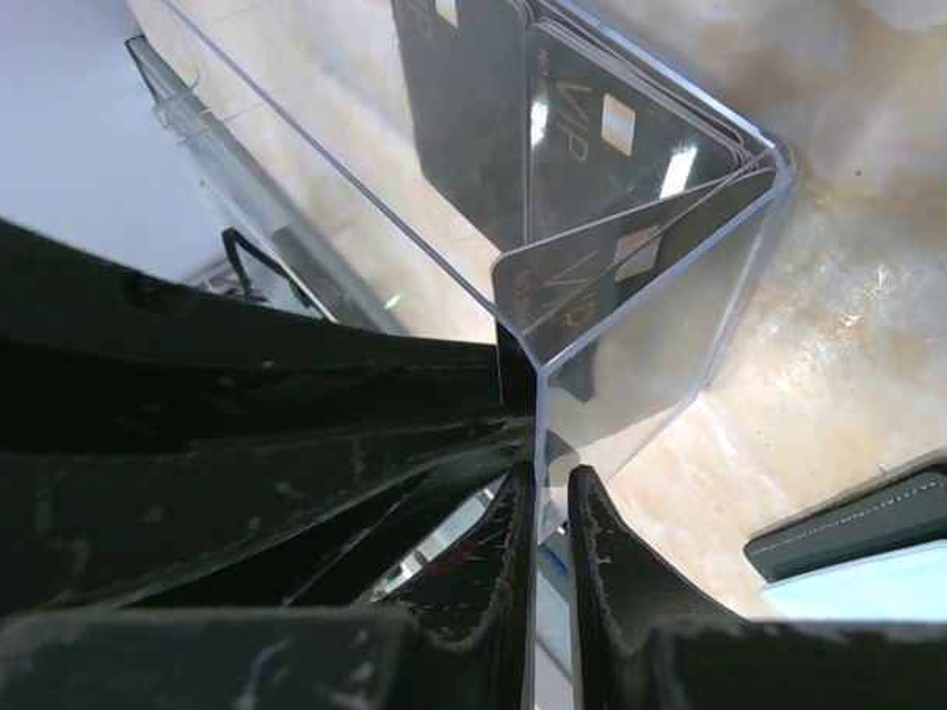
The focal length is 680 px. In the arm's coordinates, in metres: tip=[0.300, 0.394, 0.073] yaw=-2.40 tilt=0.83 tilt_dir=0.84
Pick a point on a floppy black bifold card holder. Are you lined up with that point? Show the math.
Floppy black bifold card holder: at (933, 505)
Where the gripper would land if lowered straight down: (704, 355)
Offset right in the image ≈ 0.061 m
Offset up in the image ≈ 0.005 m, after correcting for the viewing angle (in raw pixels, the point is below the landing spot)
Image right, in the arm's axes = (cos(yaw), sin(yaw)) = (cos(-2.40), sin(-2.40)) = (-0.737, -0.675)
Image up, in the arm's axes = (-sin(yaw), cos(yaw)) = (0.675, -0.737)
Move = offset right * image right + offset up * image up = 0.061 * (-0.737, -0.675) + 0.005 * (0.675, -0.737) = (-0.042, -0.045) m
Goal = tip + move = (0.300, 0.394) + (-0.042, -0.045) = (0.258, 0.349) m
Length of the move = sqrt((-0.042)^2 + (-0.045)^2) = 0.062 m
Lined up (within 0.02 m)? 0.062 >= 0.02, so no
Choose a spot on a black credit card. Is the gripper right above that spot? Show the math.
Black credit card: at (461, 35)
Where the gripper would land if lowered straight down: (704, 355)
Offset right in the image ≈ -0.087 m
Offset up in the image ≈ 0.049 m
Image right, in the arm's axes = (cos(yaw), sin(yaw)) = (cos(-2.40), sin(-2.40)) = (-0.737, -0.675)
Image up, in the arm's axes = (-sin(yaw), cos(yaw)) = (0.675, -0.737)
Move = offset right * image right + offset up * image up = -0.087 * (-0.737, -0.675) + 0.049 * (0.675, -0.737) = (0.097, 0.023) m
Goal = tip + move = (0.300, 0.394) + (0.097, 0.023) = (0.397, 0.417) m
Length of the move = sqrt(0.097^2 + 0.023^2) = 0.100 m
Lined up (within 0.02 m)? 0.100 >= 0.02, so no
